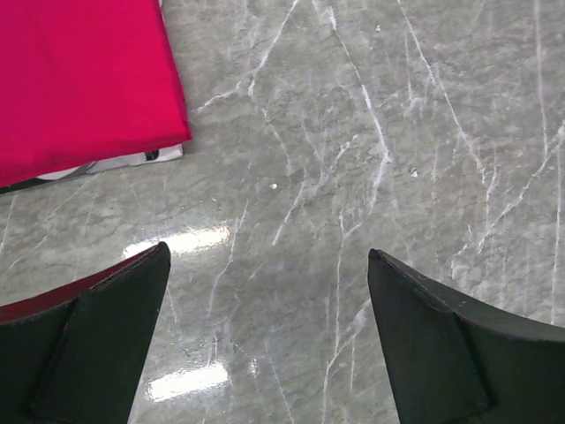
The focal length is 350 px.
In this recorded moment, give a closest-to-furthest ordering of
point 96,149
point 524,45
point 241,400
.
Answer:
1. point 96,149
2. point 241,400
3. point 524,45

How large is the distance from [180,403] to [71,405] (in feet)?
1.037

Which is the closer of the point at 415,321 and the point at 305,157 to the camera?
the point at 415,321

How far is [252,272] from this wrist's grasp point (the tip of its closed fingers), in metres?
0.240

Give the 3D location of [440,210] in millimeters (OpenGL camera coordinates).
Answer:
(197, 4, -427)

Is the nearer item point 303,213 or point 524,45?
point 303,213

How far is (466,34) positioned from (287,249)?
38.2 cm

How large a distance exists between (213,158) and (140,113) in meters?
0.092

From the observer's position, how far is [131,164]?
1.212ft

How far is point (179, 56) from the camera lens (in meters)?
0.399

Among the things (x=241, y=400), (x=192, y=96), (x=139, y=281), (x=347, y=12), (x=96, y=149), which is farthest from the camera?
(x=347, y=12)

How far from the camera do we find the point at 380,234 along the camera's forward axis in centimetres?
41.2

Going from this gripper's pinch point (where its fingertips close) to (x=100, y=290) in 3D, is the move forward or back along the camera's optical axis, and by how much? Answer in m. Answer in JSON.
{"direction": "back", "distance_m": 0.056}

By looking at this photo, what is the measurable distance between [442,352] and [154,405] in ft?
1.176

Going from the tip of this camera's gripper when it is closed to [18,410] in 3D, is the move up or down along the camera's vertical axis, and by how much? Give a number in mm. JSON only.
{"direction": "down", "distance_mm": 22}

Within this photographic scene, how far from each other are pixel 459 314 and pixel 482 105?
0.471 m

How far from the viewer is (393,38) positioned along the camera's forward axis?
446 mm

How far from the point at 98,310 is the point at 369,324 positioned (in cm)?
35.4

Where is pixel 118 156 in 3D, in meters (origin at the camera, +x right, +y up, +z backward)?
(-0.164, 0.058, -0.347)

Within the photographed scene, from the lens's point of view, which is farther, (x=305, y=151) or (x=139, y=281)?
(x=305, y=151)

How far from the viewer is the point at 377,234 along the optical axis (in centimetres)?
41.1

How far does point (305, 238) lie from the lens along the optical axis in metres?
0.397

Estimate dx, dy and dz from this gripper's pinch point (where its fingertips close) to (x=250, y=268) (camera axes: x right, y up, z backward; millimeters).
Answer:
(-28, -43, -234)

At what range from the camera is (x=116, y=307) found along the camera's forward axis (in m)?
0.102

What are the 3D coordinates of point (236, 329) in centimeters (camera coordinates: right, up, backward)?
(-4.9, -12.5, -37.3)

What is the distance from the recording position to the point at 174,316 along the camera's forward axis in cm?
36.5

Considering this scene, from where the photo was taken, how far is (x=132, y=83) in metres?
0.326
